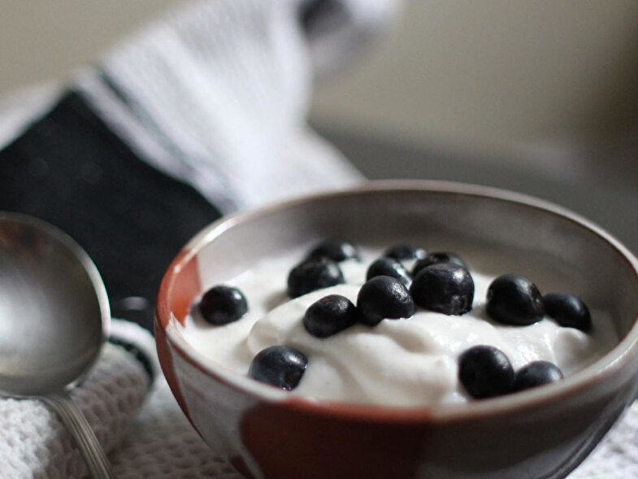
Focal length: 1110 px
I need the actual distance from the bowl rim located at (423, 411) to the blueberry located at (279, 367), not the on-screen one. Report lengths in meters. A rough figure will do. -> 0.05 meters
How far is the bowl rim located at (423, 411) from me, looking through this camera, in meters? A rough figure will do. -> 0.25 meters
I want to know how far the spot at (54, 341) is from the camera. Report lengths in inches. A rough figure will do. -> 14 inches
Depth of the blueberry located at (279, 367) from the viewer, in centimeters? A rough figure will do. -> 29 centimeters
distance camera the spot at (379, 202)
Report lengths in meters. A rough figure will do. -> 0.37 meters
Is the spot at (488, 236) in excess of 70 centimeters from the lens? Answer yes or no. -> No
